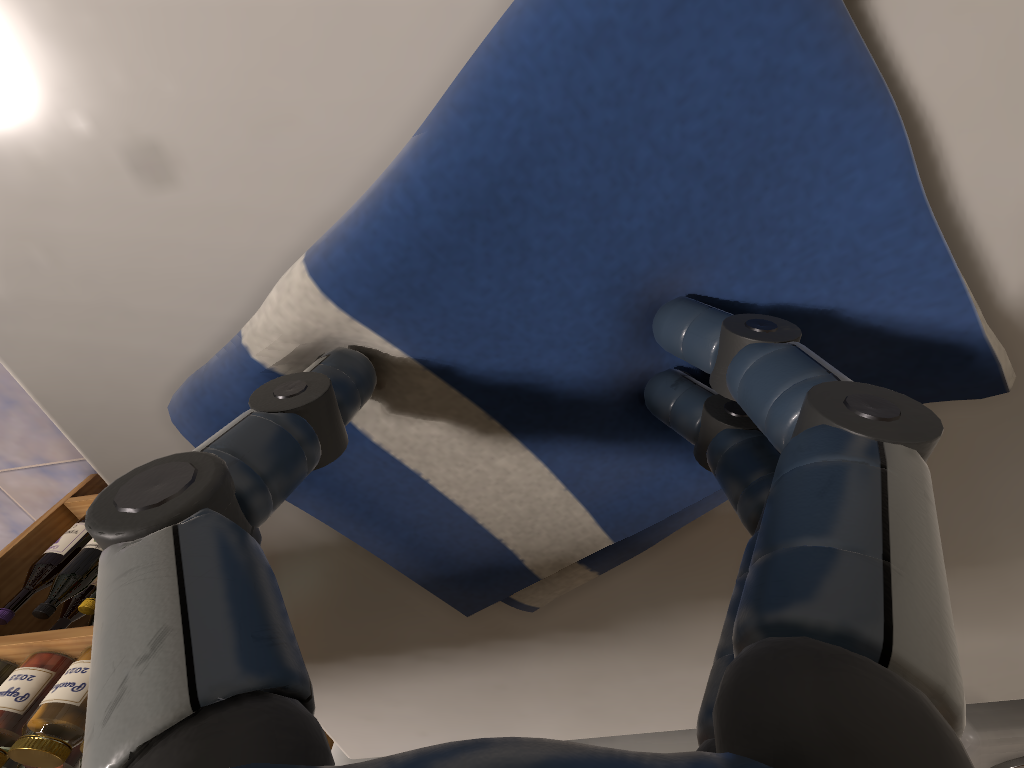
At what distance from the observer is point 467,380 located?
0.13m

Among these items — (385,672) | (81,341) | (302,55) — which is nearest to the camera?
(302,55)

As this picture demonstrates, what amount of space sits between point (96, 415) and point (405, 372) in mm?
122

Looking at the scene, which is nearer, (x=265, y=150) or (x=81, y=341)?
(x=265, y=150)

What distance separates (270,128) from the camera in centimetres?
11.1

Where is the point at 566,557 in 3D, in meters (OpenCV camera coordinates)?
(0.021, 0.067, 0.167)

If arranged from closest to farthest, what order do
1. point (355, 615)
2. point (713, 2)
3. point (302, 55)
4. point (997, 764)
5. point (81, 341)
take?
1. point (713, 2)
2. point (302, 55)
3. point (81, 341)
4. point (355, 615)
5. point (997, 764)

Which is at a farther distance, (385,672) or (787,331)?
(385,672)

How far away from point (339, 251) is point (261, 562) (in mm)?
72

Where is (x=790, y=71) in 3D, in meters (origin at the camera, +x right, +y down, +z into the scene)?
(0.057, -0.064, 0.088)

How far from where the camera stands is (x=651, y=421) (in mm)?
140

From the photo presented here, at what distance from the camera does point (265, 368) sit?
0.408 ft

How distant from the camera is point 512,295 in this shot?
4.48 inches

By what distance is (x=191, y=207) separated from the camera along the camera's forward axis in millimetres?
120

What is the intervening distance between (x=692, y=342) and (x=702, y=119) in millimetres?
49

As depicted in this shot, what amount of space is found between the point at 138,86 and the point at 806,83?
0.15 meters

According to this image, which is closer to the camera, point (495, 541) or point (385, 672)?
point (495, 541)

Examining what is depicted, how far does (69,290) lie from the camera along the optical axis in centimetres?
13.2

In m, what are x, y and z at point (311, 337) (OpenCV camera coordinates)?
(-0.056, -0.013, 0.121)

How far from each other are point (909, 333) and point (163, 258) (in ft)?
0.69

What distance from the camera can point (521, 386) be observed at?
0.424ft

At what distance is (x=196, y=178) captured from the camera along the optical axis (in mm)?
116

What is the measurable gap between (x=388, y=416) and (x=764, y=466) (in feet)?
0.34
